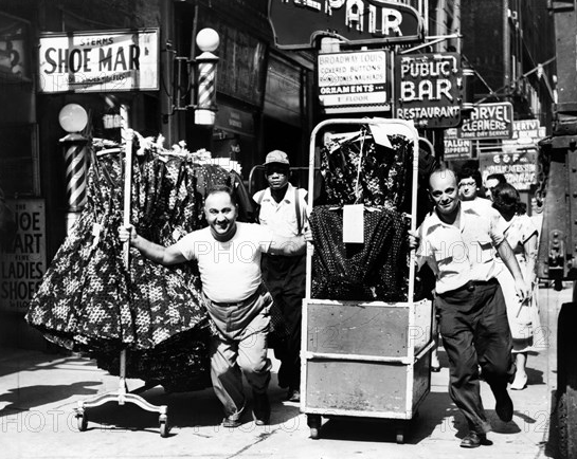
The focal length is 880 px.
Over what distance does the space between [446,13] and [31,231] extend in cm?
2247

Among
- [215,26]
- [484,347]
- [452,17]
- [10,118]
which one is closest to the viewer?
[484,347]

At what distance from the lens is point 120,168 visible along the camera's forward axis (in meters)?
6.17

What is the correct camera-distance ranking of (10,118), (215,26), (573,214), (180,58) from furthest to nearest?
(215,26) > (180,58) > (10,118) > (573,214)

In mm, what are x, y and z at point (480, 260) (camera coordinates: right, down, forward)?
(1268, 207, 5806)

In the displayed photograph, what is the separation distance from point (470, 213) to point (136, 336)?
2.40 meters

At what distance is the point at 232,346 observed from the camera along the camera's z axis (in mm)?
6212

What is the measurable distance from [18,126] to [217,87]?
4535mm

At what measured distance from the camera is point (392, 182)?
6.11 meters

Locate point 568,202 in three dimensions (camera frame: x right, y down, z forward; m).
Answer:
(1.45, -0.14, 4.53)

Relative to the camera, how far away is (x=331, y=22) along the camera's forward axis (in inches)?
534

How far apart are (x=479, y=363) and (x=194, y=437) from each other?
1980 millimetres

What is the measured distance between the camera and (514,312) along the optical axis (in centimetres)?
796

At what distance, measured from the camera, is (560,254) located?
14.7ft

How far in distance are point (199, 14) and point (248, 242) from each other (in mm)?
7260

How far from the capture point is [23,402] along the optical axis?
22.9 ft

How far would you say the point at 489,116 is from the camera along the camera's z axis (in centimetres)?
2490

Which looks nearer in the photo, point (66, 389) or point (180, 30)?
point (66, 389)

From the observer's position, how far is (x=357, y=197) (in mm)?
6111

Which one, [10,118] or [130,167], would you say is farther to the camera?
[10,118]

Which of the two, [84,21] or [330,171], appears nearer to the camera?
[330,171]

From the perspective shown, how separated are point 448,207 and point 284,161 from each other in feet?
5.74

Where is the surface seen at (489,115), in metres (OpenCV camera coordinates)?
(5.71, -3.23, 24.91)
